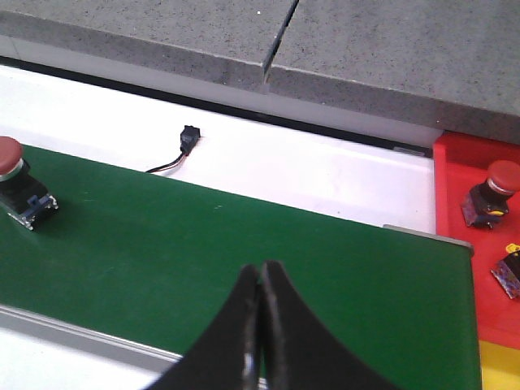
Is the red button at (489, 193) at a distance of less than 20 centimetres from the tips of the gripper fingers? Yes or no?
no
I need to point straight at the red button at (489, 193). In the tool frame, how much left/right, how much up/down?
22.9 centimetres to the right / 7.9 centimetres down
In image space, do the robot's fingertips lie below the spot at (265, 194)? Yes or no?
yes
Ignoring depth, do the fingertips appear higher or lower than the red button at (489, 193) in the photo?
lower
